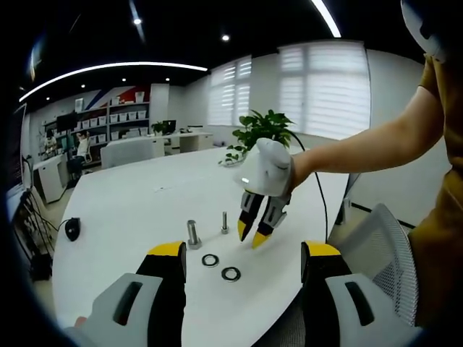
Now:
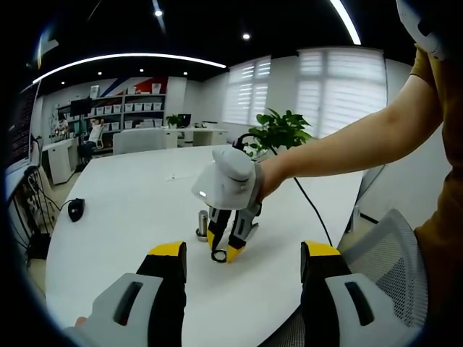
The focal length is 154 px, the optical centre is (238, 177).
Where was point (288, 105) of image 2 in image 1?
[271, 103]
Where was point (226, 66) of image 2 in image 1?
[207, 69]
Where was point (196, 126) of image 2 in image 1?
[182, 131]
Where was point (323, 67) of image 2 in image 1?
[304, 63]
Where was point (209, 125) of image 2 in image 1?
[194, 129]
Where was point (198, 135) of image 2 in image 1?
[184, 140]
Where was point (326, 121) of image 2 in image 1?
[311, 116]
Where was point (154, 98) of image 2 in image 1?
[138, 107]
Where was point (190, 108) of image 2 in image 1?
[174, 114]
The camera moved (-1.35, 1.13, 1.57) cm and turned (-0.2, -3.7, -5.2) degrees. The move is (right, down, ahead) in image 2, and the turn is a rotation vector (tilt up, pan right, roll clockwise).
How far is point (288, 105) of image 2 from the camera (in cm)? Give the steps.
In image 1: (271, 103)
Lens distortion: too large to triangulate
Depth by eye ≈ 246.6 cm
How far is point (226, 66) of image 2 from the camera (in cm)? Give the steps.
In image 1: (207, 69)
Lens distortion: too large to triangulate
Depth by eye ≈ 359.6 cm
